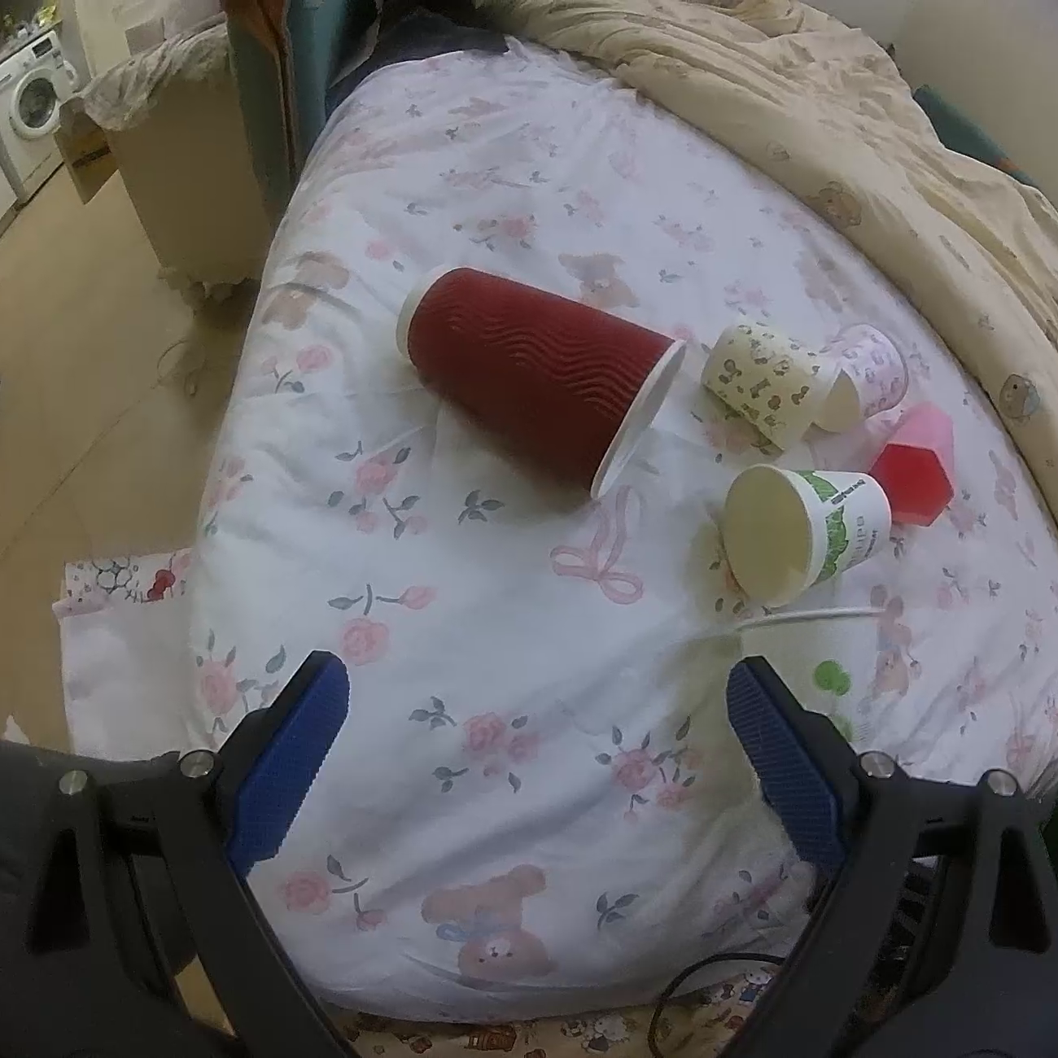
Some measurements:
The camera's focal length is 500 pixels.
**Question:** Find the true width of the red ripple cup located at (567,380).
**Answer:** Roughly 0.071m.

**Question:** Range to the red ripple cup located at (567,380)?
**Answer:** Roughly 0.198m.

